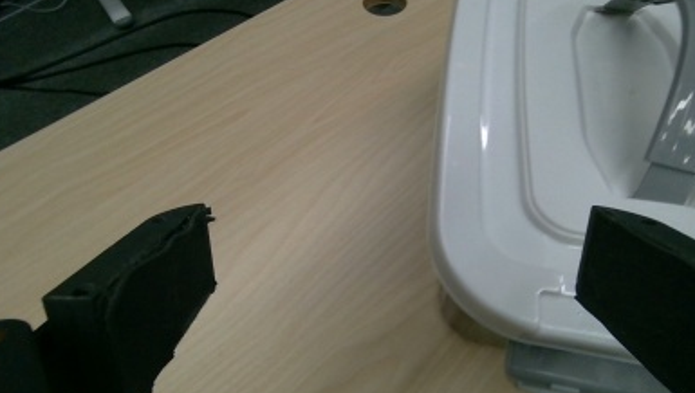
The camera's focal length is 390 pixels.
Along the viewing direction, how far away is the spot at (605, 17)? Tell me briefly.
The spot at (605, 17) lies at roughly 10 inches from the camera.
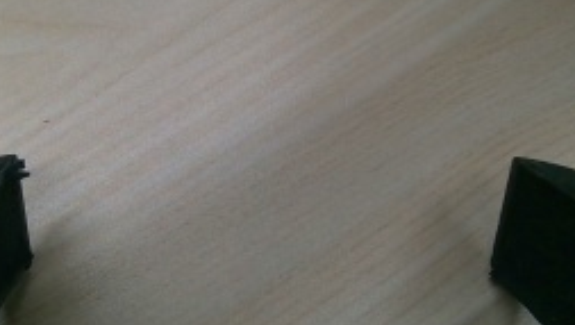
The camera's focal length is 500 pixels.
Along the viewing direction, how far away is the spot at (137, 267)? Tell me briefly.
The spot at (137, 267) lies at roughly 4 inches from the camera.
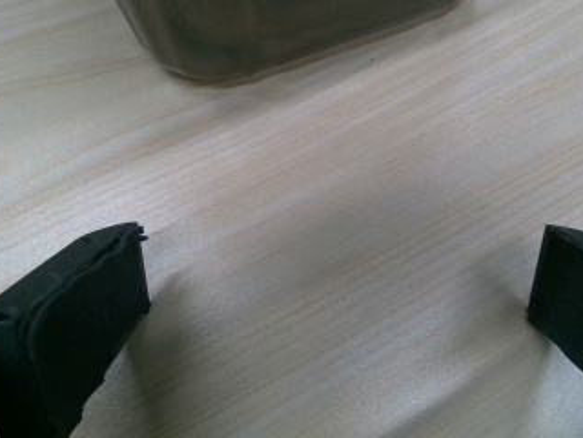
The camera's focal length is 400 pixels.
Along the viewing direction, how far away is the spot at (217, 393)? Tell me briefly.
The spot at (217, 393) lies at roughly 4 inches from the camera.
